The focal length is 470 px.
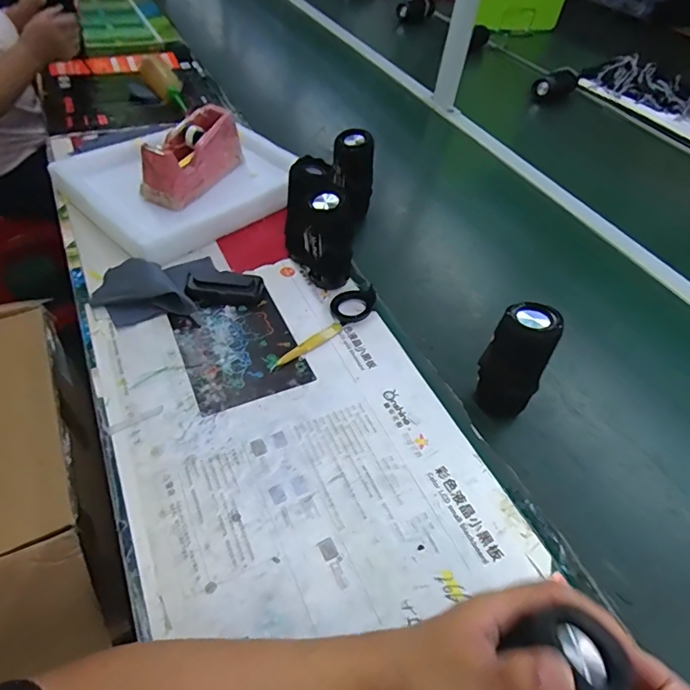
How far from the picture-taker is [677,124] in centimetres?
135.4

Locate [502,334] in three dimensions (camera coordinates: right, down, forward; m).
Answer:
(0.179, -0.012, 0.533)

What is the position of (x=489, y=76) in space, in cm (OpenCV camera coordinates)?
(52.7, -98.0, 171.5)

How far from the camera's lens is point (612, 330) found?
0.876 m

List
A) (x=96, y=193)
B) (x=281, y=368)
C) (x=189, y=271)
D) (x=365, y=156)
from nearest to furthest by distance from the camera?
1. (x=281, y=368)
2. (x=189, y=271)
3. (x=365, y=156)
4. (x=96, y=193)

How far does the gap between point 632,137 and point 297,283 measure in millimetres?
1264

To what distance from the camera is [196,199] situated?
0.826 meters

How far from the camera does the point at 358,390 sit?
1.940ft

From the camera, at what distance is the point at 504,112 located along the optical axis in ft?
5.909

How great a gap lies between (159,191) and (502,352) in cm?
58.7

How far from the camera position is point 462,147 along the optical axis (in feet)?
4.774

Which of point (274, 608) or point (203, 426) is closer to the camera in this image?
point (274, 608)

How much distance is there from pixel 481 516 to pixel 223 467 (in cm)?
28.1

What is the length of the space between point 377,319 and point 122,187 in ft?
2.034

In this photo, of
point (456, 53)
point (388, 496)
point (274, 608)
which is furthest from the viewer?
point (456, 53)

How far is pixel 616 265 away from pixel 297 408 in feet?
2.101

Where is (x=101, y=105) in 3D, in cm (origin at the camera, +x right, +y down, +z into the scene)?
(-52.9, -52.0, 102.2)

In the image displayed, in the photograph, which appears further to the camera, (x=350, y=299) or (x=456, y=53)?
(x=456, y=53)

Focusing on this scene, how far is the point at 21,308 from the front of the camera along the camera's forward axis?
0.706 metres

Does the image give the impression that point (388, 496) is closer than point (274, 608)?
No

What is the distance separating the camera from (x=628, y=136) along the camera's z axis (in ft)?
4.579

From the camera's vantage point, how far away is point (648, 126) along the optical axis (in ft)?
4.492

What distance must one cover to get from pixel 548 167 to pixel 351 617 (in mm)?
1476
